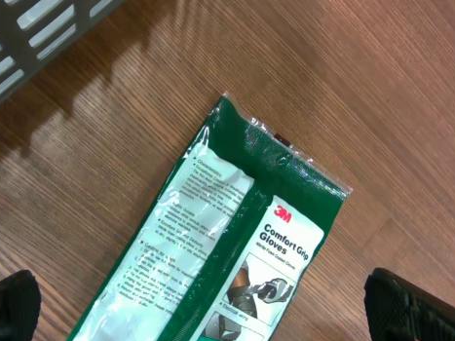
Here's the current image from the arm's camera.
How far ahead of the fingertips, along the gripper's axis, is the green pack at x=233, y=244? (in inches) Roughly is fine.
approximately 4 inches
Do I correct left or right to get aligned with the green pack?
right
